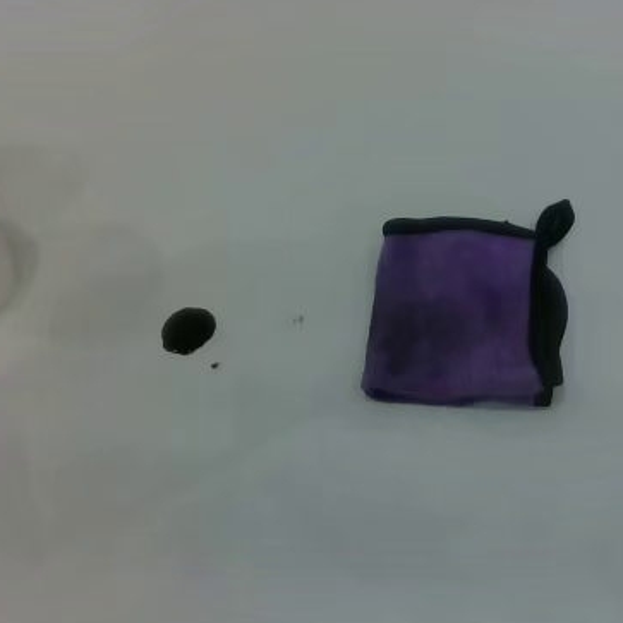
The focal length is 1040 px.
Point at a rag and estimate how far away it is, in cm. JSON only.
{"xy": [462, 313], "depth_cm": 58.6}
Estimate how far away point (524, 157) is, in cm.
66.1
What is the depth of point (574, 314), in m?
0.59
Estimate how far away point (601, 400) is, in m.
0.56
